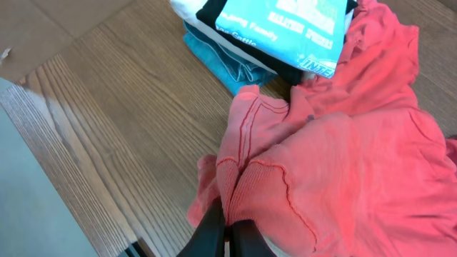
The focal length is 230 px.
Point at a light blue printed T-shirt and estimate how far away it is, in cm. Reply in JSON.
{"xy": [290, 28], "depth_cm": 30.1}
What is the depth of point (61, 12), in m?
0.429
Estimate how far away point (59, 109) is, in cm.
43.6
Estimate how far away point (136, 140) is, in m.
0.415
